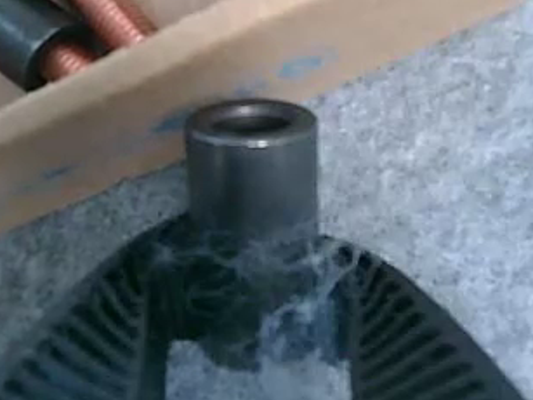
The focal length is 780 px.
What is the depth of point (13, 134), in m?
0.108
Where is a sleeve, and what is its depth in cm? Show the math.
Position in the image: (250, 167)
Endpoints: (249, 99), (256, 240)
Apparent size = √((256 - 249)² + (240 - 99)²) = 141 px
True size ≈ 2.0 cm
Distance from the camera = focal length × true size / apparent size = 780 × 2.0 / 141 = 11.1 cm
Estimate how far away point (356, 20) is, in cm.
11.2
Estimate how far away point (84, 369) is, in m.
0.095
